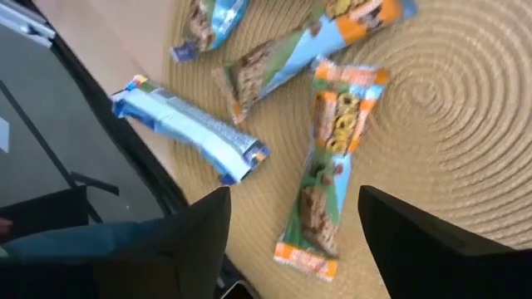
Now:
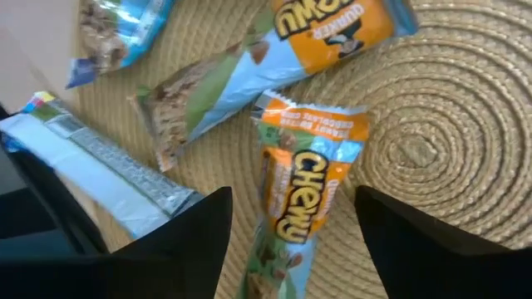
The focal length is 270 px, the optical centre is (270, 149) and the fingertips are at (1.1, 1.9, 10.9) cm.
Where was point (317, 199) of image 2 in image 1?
[354, 123]
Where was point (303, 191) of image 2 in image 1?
[344, 117]
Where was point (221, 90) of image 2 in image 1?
[289, 55]
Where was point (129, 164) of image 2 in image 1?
[211, 119]
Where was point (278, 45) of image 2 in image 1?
[328, 24]
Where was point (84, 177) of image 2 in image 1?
[182, 126]
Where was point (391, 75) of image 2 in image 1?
[402, 44]
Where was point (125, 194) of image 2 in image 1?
[211, 138]
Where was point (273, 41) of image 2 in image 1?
[324, 22]
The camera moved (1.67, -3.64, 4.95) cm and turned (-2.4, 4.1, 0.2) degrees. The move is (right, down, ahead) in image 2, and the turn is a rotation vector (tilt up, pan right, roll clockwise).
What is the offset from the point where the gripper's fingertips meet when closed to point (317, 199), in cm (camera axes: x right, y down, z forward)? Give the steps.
Match in image 1: (354, 123)
Lens distortion: small
With the camera's turn undone = (354, 123) rotated by (2.4, -4.1, -0.2) degrees = (333, 112)
Shift in y = 112 - 199 = -87 px
Pixels from centre = 112 - 149 = -37 px
Depth = (focal length * move down - pixels from centre * move ahead) / shift = (270 * (-3.64) - (-37) * 4.95) / (-87) = (-982.8 - (-183.15)) / (-87) = -799.65 / (-87) = 9.2 cm
Right of the camera = (x - centre x) * depth / focal length = (317 - 270) * 9.2 / 270 = 1.6 cm
Down from the camera = (y - centre y) * depth / focal length = (199 - 149) * 9.2 / 270 = 1.7 cm
Offset = (right, down, depth) - fingertips = (1.6, 1.7, 9.2) - (1.1, 1.9, 10.9) = (0.5, -0.2, -1.7) cm
Between the fingers? yes
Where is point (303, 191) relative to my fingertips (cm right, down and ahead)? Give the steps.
Match in image 1: (344, 117)
Lens distortion: small
With the camera's turn undone = (344, 117) rotated by (2.4, -4.1, -0.2) degrees = (324, 106)
Shift in y = 106 - 191 = -85 px
Pixels from centre = 106 - 149 = -43 px
Depth = (focal length * move down - pixels from centre * move ahead) / shift = (270 * (-3.64) - (-43) * 4.95) / (-85) = (-982.8 - (-212.85)) / (-85) = -769.95 / (-85) = 9.1 cm
Right of the camera = (x - centre x) * depth / focal length = (303 - 270) * 9.1 / 270 = 1.1 cm
Down from the camera = (y - centre y) * depth / focal length = (191 - 149) * 9.1 / 270 = 1.4 cm
Offset = (right, down, depth) - fingertips = (1.1, 1.4, 9.1) - (1.1, 1.9, 10.9) = (0.0, -0.5, -1.8) cm
Between the fingers? maybe
